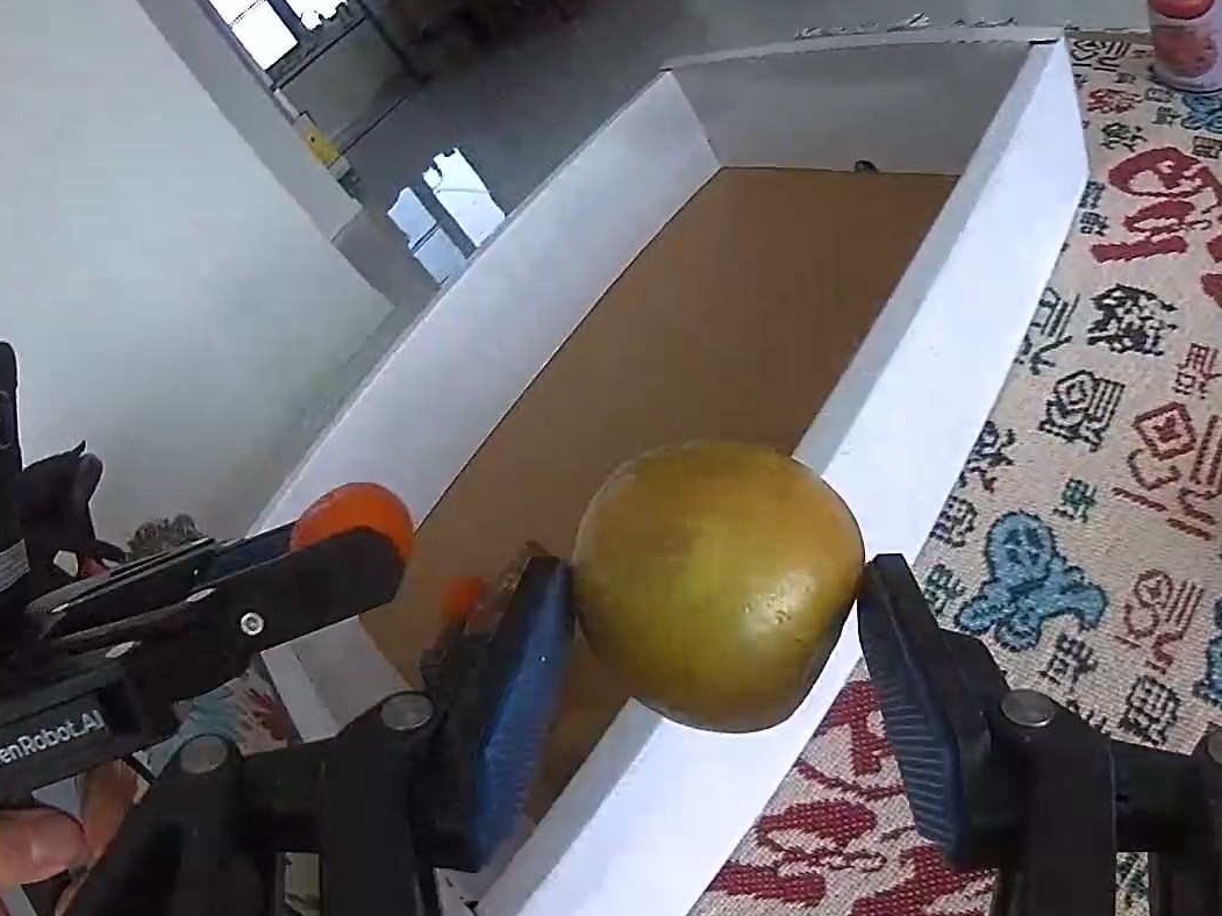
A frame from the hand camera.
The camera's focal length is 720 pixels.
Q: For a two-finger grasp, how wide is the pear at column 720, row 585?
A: roughly 4.8 cm
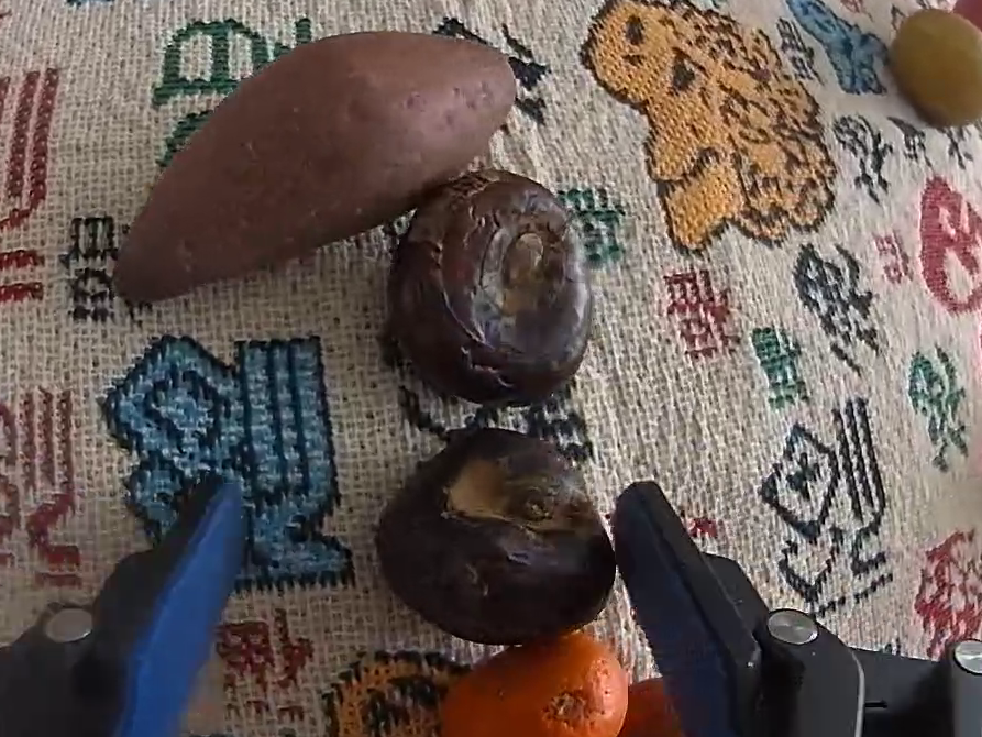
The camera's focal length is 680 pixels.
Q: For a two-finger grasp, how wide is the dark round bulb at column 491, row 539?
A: roughly 3.8 cm
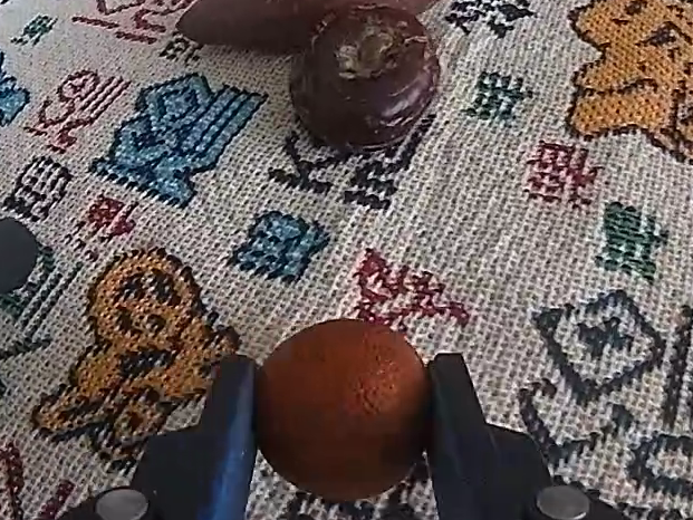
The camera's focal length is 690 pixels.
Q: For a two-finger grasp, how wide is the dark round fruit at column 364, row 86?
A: roughly 4.2 cm
